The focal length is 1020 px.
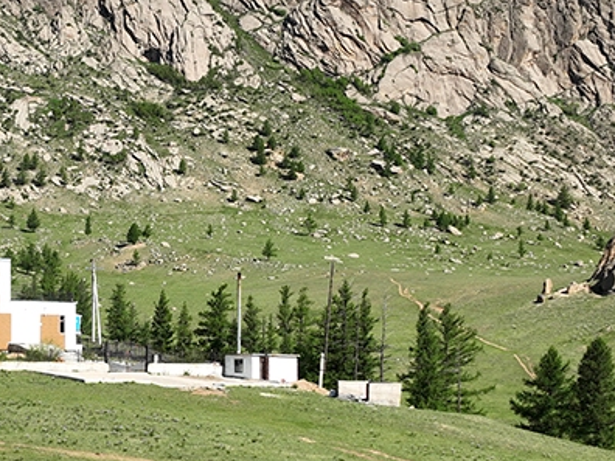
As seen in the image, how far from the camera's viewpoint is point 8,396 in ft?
192

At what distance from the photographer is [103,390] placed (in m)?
64.9

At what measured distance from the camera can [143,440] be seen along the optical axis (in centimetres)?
4883

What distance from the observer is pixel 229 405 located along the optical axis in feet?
211

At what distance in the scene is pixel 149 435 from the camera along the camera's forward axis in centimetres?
5005

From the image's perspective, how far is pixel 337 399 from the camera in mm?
73853

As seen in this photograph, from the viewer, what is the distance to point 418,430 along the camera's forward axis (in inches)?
2474

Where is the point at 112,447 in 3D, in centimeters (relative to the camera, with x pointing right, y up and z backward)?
(-905, -1022, -4645)

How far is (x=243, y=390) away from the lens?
72335mm

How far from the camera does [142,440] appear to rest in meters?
48.8
